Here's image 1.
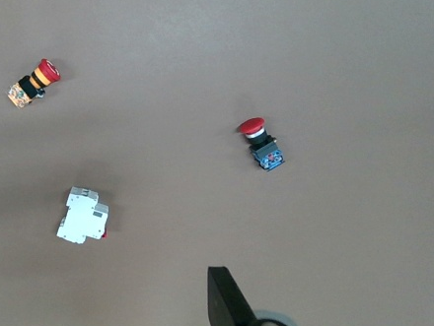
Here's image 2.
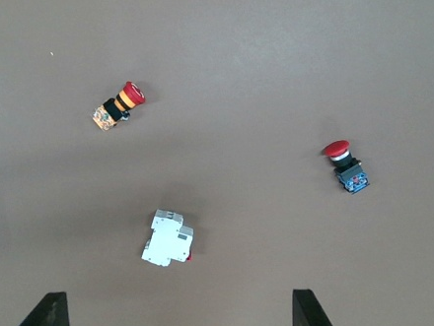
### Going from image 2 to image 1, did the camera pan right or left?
Right.

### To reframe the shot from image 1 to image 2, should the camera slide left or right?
Left.

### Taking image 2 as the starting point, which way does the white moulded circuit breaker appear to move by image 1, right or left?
Left.

